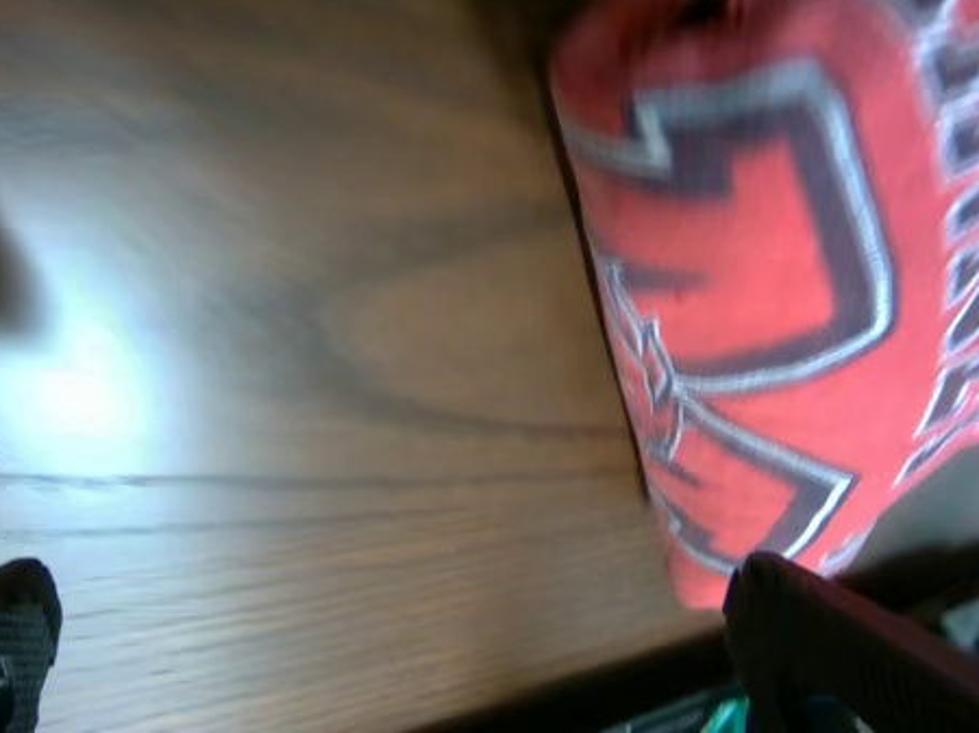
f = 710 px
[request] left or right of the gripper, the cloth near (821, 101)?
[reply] right
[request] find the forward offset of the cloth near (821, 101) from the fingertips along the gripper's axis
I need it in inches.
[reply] 1.4 inches
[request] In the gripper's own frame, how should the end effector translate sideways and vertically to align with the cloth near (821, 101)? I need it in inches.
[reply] right 2.5 inches, up 2.3 inches
